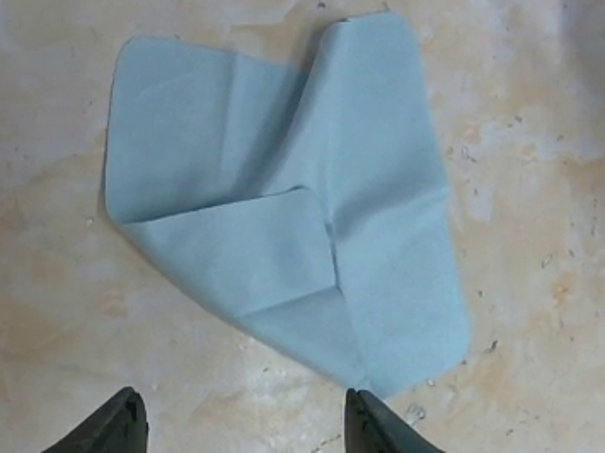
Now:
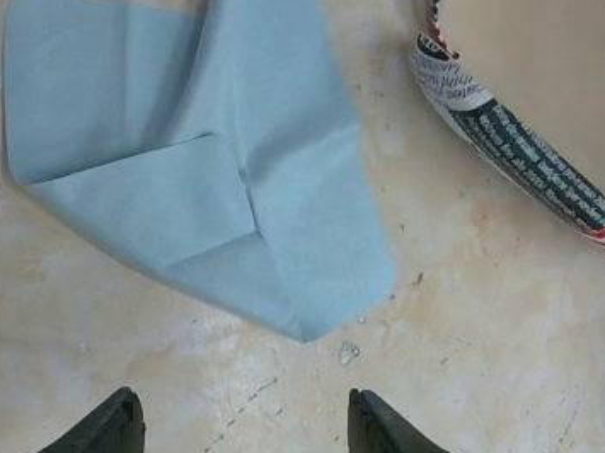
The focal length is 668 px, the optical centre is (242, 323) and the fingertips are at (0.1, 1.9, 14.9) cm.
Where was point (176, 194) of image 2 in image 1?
[262, 245]
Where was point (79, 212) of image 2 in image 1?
[166, 253]
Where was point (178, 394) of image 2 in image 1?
[242, 440]
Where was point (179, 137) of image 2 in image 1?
[270, 189]
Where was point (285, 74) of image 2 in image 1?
[380, 133]
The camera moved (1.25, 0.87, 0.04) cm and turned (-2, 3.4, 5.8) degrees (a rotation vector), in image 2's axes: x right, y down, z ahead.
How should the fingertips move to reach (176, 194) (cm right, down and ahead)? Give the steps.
Match in image 1: (262, 245)
Lens distortion: small
Without the rotation = (262, 245) rotated by (2, -3.4, -5.8) degrees = (213, 222)
Shift in x = 213 - 176 = 37 px
Pixels from centre = 213 - 242 = -29 px
Depth = (focal length * move right - pixels from centre * move ahead) / shift = (668 * 1.25 - (-29) * 0.04) / 37 = (835 - (-1.16)) / 37 = 836.16 / 37 = 22.6 cm
Right of the camera = (x - centre x) * depth / focal length = (176 - 242) * 22.6 / 668 = -2.2 cm
Down from the camera = (y - centre y) * depth / focal length = (194 - 323) * 22.6 / 668 = -4.4 cm
Offset = (right, down, depth) - fingertips = (-2.2, -4.4, 22.6) - (0.1, 1.9, 14.9) = (-2.3, -6.3, 7.7) cm
Would closing now pinch that exact spot? no
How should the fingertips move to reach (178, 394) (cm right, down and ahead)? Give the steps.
Match in image 1: (242, 440)
Lens distortion: small
Without the rotation = (242, 440) rotated by (2, -3.4, -5.8) degrees = (213, 418)
Shift in x = 213 - 178 = 35 px
Pixels from centre = 213 - 242 = -29 px
Depth = (focal length * move right - pixels from centre * move ahead) / shift = (668 * 1.25 - (-29) * 0.04) / 35 = (835 - (-1.16)) / 35 = 836.16 / 35 = 23.9 cm
Right of the camera = (x - centre x) * depth / focal length = (178 - 242) * 23.9 / 668 = -2.3 cm
Down from the camera = (y - centre y) * depth / focal length = (394 - 323) * 23.9 / 668 = 2.5 cm
Offset = (right, down, depth) - fingertips = (-2.3, 2.5, 23.9) - (0.1, 1.9, 14.9) = (-2.4, 0.6, 9.0) cm
Would closing now pinch that exact spot? no
